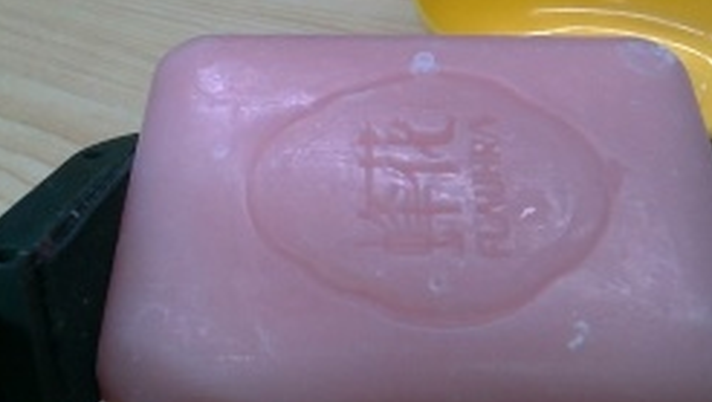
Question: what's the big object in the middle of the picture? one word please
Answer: soap

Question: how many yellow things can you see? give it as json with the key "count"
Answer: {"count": 1}

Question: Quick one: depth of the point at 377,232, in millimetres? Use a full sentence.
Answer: Relative to the camera, the point at 377,232 sits at a depth of 71 mm.

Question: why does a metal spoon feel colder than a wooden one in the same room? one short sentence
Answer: metal carries heat away from your hand faster than wood does.

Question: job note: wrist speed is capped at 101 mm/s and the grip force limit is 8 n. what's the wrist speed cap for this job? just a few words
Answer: 101 mm/s

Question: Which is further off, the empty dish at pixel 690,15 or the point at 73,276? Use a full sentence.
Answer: Of the empty dish at pixel 690,15 and the point at 73,276, the one with the larger depth is the empty dish at pixel 690,15.

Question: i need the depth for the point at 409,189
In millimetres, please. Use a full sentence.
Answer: From where the picture was taken, the point at 409,189 is about 73 mm away.

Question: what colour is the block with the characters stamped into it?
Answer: it's pink.

